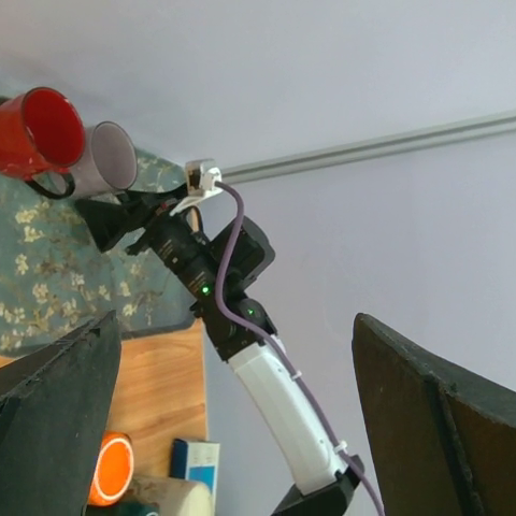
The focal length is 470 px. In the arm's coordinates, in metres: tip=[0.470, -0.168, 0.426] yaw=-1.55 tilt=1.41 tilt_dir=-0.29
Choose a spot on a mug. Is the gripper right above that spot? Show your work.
Mug: pixel (14, 137)
Spot straight below the gripper: left of the image
Error right in the image ~ 0.133 m
Error up in the image ~ 0.251 m
Image right, in the arm's axes = (cos(yaw), sin(yaw)) = (cos(-1.55), sin(-1.55)) = (0.021, -1.000)
Image up, in the arm's axes = (-sin(yaw), cos(yaw)) = (1.000, 0.021)
Move = error right * image right + error up * image up = 0.133 * (0.021, -1.000) + 0.251 * (1.000, 0.021) = (0.254, -0.128) m
New position = tip + move = (0.470, -0.168) + (0.254, -0.128) = (0.724, -0.296) m
Distance to move = sqrt(0.254**2 + (-0.128)**2) = 0.284 m
Lined up (within 0.02 m)? 0.284 >= 0.02, so no
